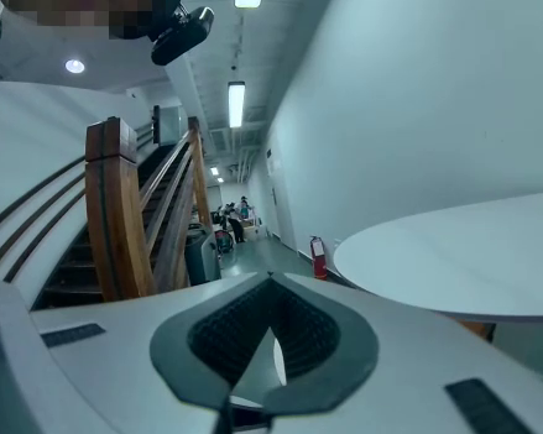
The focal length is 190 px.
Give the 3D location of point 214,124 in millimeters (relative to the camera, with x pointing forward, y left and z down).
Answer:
(2994, 1038, -1630)

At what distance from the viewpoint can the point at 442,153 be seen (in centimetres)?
56.1

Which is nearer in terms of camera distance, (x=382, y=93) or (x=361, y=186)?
(x=382, y=93)

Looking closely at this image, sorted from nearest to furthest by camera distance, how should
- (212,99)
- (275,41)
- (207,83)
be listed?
(275,41), (207,83), (212,99)

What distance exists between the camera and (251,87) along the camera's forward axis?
7.181 ft

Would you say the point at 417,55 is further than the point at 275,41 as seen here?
No

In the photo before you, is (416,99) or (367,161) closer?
(416,99)

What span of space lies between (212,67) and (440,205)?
2423 millimetres

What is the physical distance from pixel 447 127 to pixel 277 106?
83.61 inches

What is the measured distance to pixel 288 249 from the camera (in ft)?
10.66

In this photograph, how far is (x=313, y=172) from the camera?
174.2 cm

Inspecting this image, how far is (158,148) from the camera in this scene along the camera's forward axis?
357.7 centimetres

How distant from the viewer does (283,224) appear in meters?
3.14

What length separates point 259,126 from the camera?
9.856ft

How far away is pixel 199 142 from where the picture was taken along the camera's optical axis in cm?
242.6

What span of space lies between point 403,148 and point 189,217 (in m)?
2.01

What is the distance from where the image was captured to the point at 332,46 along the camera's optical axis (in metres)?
0.93

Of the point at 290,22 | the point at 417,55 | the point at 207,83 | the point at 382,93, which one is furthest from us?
the point at 207,83

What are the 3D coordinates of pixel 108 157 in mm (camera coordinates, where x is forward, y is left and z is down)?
(518, 581, -186)

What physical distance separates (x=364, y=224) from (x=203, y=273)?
1.52 m

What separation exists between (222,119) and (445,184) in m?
3.27

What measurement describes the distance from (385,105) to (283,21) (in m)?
1.41

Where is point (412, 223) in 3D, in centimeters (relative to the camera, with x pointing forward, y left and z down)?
(47.6, -41.5, 3.2)
